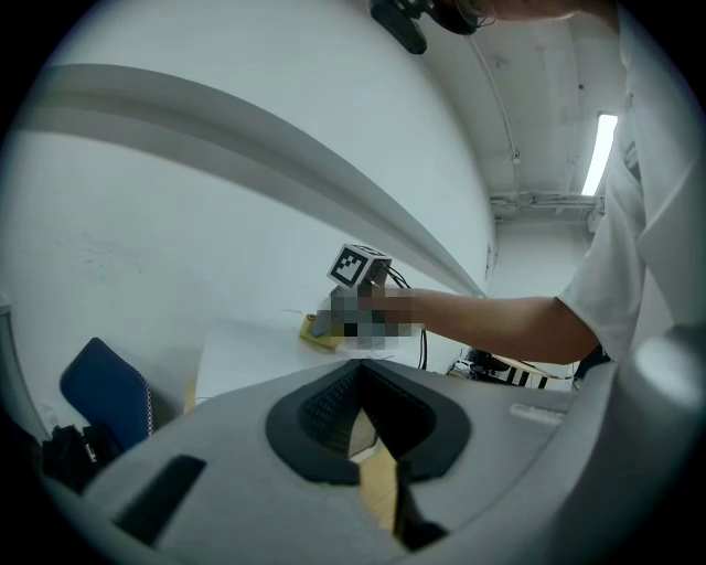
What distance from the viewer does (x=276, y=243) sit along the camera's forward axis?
19.97 inches

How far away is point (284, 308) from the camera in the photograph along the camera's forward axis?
1.790 ft

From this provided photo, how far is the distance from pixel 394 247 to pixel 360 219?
269 millimetres

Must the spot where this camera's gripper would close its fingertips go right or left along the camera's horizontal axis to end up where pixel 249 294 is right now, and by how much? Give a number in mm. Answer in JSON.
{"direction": "left", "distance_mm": 337}

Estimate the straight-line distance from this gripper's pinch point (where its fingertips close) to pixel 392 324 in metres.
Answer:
0.148

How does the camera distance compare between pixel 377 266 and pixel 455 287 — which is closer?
pixel 377 266

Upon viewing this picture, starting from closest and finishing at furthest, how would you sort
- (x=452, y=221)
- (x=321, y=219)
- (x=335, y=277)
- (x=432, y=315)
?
(x=432, y=315), (x=335, y=277), (x=321, y=219), (x=452, y=221)

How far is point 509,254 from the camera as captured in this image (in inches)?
100.71

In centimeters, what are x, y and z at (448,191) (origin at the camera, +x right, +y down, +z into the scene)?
(61.7, -59.4, 94.2)

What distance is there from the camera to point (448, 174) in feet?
3.087

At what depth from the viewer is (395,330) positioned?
24.1 centimetres

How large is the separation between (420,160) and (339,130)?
0.501 m

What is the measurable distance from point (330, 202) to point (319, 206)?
0.178 ft

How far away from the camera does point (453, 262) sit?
1163mm

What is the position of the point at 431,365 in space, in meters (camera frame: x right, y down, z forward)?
(0.778, 0.861, 1.497)

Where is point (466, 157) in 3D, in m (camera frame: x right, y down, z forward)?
(1.091, -1.221, 1.235)

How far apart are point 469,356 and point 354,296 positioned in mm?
2779

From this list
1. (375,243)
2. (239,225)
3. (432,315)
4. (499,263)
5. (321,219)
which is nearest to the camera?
(432,315)

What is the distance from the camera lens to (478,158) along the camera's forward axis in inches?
61.64

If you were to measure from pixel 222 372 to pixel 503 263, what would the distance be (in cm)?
397.1

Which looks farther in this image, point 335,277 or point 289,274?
point 289,274

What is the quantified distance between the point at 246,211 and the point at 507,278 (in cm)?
387.5

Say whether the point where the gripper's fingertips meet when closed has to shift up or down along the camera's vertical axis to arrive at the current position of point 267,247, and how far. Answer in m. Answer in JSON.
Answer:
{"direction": "up", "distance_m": 0.160}

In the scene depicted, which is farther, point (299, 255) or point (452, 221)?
point (452, 221)

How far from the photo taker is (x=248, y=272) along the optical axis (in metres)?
0.463

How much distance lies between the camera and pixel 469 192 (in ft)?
4.230

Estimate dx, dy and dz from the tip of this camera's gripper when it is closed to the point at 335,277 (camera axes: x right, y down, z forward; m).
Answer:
(-0.038, -0.059, 0.151)
